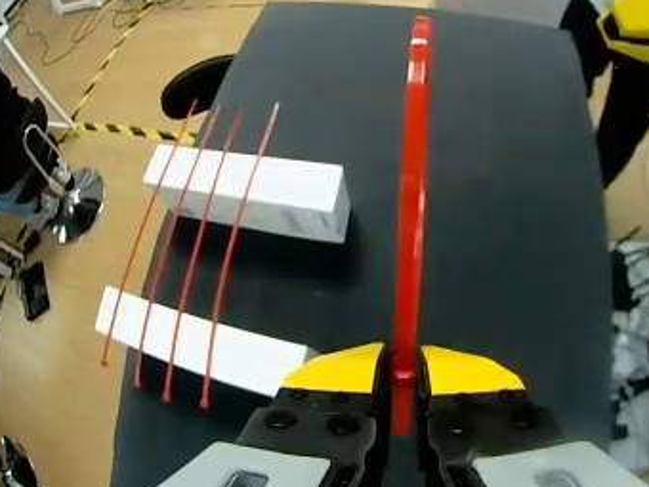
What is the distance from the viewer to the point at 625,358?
0.973 m

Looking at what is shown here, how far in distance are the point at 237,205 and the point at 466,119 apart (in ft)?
1.285

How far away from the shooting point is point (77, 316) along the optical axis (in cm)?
146.8

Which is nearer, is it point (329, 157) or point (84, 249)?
point (329, 157)

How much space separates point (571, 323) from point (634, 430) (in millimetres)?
851

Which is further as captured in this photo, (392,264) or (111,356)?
(111,356)

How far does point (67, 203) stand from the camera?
1.595 meters

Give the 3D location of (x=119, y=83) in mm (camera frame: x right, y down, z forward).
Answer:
(-1182, -806, 1914)

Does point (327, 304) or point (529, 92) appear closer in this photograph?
point (327, 304)

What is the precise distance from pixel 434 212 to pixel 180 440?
0.497m

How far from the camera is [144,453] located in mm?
500

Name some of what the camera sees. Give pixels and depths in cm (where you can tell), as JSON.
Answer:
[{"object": "black table mat", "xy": [499, 180], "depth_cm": 56.5}, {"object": "thin red plastic tie", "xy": [409, 218]}]

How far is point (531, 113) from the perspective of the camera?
597mm

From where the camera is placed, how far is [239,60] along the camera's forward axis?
73.6 centimetres

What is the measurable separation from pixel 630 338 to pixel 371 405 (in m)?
1.329

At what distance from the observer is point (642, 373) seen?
0.936 metres

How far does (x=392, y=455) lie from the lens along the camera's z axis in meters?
0.457

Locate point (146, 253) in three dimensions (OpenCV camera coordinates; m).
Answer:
(-0.716, 0.061, 1.510)
